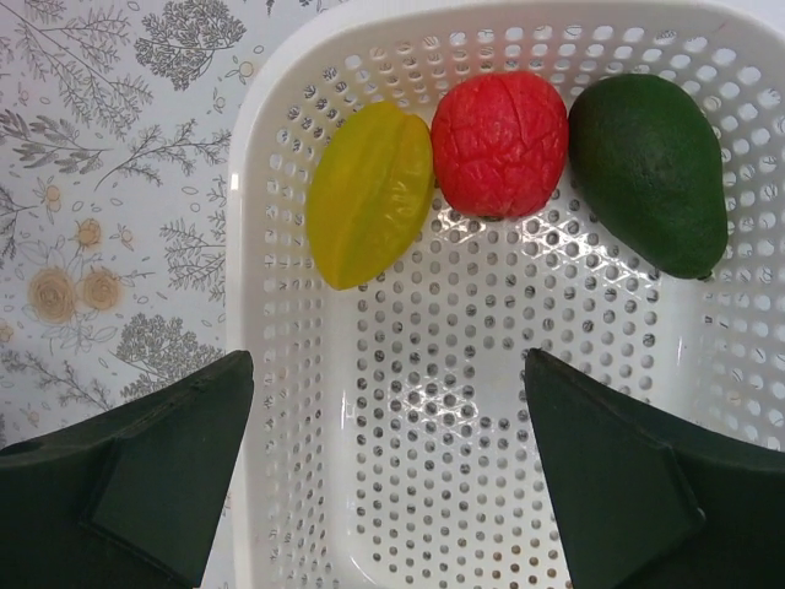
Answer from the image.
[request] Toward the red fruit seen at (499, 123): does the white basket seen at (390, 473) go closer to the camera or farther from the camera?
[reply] closer
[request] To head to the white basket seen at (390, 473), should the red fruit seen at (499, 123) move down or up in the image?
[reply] down
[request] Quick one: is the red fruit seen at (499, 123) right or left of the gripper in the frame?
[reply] right
